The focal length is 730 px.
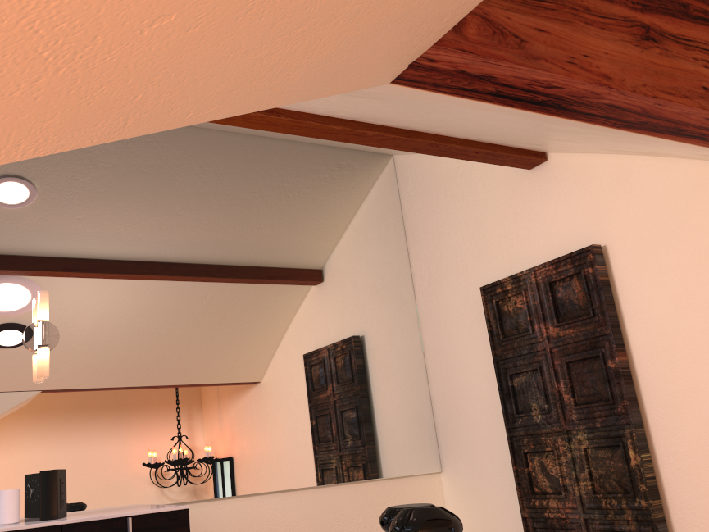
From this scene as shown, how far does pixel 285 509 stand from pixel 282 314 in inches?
33.5

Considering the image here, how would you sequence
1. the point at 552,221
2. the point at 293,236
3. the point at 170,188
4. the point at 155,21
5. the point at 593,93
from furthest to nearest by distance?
the point at 293,236 → the point at 170,188 → the point at 552,221 → the point at 593,93 → the point at 155,21

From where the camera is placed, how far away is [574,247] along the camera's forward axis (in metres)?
2.83

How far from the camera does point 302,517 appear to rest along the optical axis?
3.08m

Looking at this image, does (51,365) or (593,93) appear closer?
(593,93)

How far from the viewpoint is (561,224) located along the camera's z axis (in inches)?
114

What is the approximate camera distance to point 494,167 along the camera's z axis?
10.7ft

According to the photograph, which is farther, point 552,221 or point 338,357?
point 338,357

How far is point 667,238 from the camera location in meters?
2.48

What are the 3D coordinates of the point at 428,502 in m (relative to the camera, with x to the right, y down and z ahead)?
(0.35, 1.11, 3.40)

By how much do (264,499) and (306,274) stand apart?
104 centimetres

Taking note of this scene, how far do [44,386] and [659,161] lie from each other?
93.2 inches

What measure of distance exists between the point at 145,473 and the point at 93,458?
0.21 meters

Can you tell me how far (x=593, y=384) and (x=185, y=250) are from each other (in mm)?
1760

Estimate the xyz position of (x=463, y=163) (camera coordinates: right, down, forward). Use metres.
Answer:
(0.51, -0.48, 3.45)

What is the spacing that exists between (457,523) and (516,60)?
0.78 metres

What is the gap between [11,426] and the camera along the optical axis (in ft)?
8.53

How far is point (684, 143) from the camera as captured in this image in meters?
1.65

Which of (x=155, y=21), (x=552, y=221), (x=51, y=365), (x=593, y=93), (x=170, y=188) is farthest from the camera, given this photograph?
(x=170, y=188)

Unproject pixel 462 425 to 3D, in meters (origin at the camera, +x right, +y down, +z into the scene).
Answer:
(0.50, 0.74, 3.36)

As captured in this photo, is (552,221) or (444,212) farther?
(444,212)

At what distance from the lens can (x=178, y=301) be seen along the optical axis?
10.1 ft

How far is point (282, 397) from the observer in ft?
10.4
